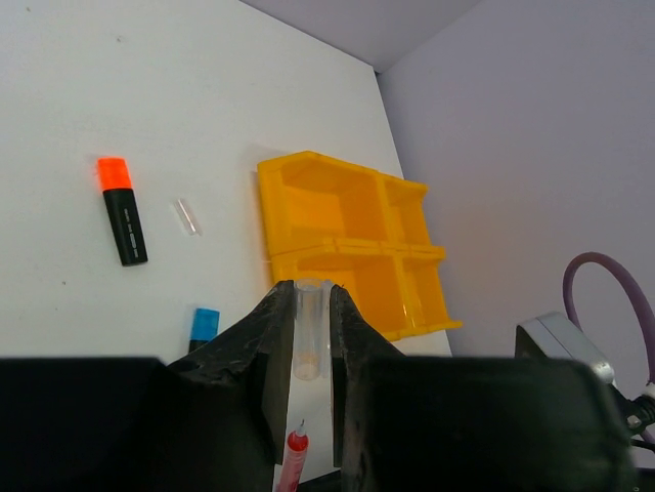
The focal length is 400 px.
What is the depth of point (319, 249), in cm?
46.4
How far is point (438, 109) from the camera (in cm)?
79.2
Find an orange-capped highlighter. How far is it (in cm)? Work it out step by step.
Position in the image: (113, 168)
Edges: (109, 157), (136, 264)
Size in the image = √((136 - 109)² + (264 - 157)²) = 110 px
True size ≈ 10.6 cm
Distance from the camera = focal length × true size / size in the image = 400 × 10.6 / 110 = 38.5 cm
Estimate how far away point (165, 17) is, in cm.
49.3
